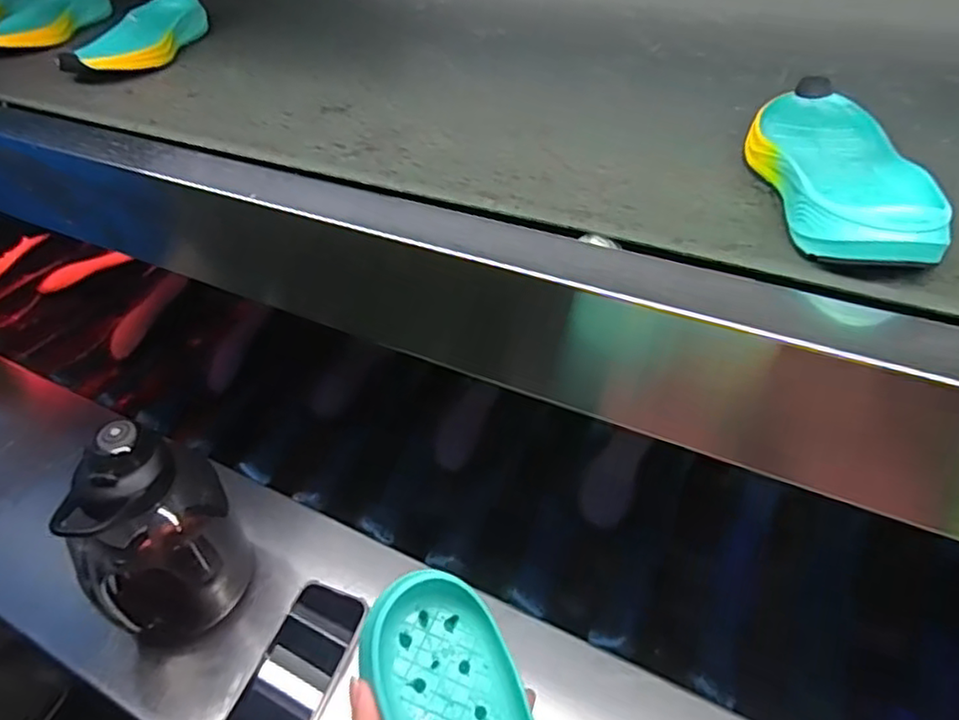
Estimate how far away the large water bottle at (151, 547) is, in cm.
59.2
